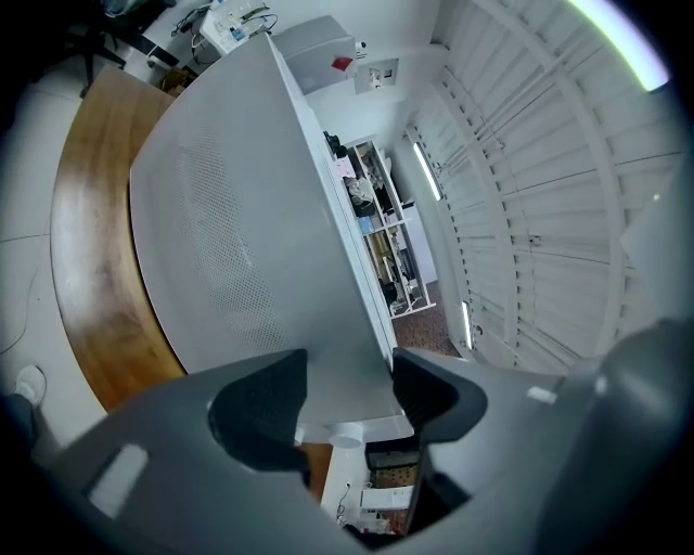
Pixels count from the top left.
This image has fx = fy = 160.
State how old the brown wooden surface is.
Can't tell its age from the photo

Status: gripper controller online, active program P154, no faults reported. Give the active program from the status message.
P154

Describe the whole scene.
A grey gripper with black pads is in front of a large grey panel with a band of small holes, beside a brown wooden surface. Behind it are cluttered white shelves, and a white ribbed ceiling with bright strip lights. Part of a person's foot in a light shoe shows on the pale floor.

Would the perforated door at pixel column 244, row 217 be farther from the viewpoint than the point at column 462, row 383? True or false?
True

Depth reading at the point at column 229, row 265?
8.3 cm

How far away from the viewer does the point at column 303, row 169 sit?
7.1 cm

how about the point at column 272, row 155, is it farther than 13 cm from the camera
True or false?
False

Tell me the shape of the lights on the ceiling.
Long, narrow strips

